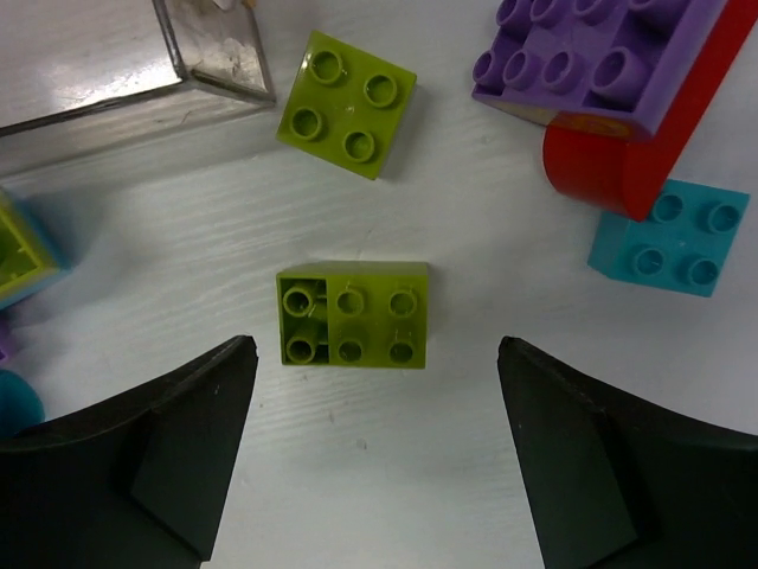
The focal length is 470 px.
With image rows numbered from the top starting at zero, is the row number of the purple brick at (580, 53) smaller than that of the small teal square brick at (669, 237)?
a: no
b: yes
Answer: b: yes
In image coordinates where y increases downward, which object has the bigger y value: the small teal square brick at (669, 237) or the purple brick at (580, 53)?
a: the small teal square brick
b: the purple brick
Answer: a: the small teal square brick
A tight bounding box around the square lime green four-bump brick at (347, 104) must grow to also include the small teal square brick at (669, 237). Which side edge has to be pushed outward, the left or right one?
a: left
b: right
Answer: b: right
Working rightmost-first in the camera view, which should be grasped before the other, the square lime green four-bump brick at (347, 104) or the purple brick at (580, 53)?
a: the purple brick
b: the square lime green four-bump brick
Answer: a: the purple brick
